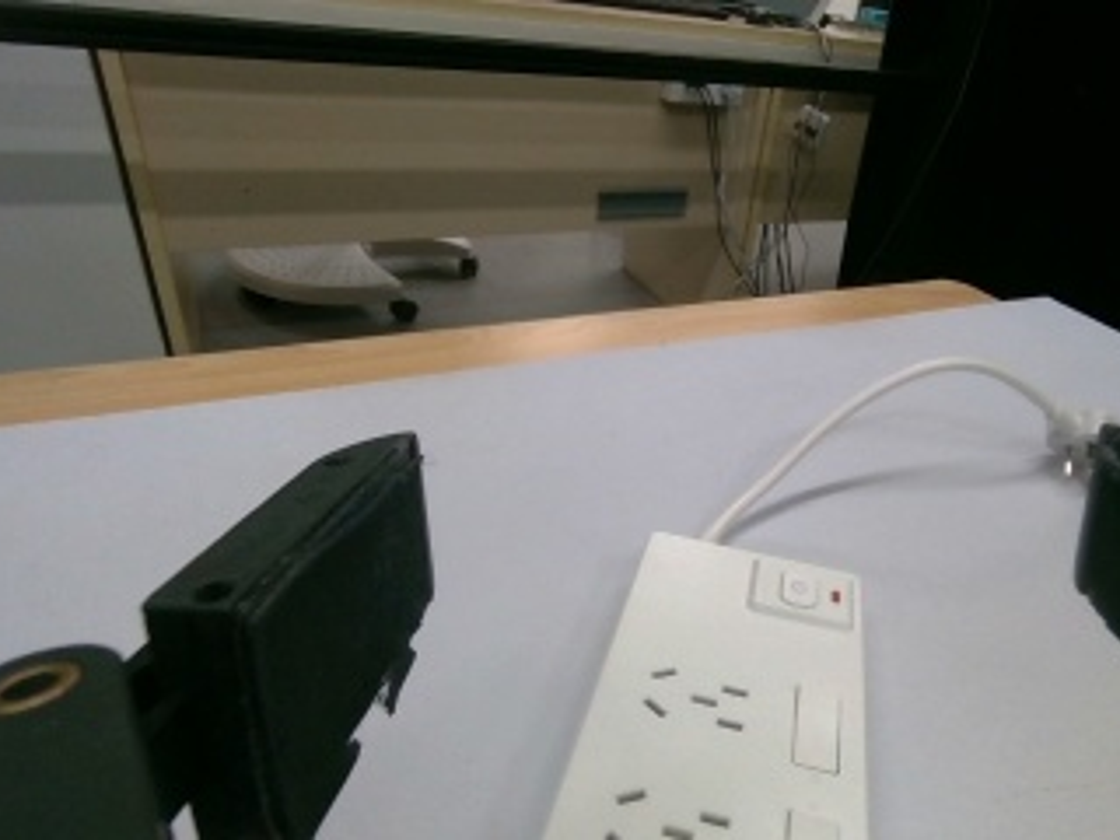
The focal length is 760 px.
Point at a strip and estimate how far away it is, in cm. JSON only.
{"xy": [736, 719], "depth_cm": 23.1}
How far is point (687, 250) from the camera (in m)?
1.891
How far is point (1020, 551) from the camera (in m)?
0.359
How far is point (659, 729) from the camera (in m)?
0.225
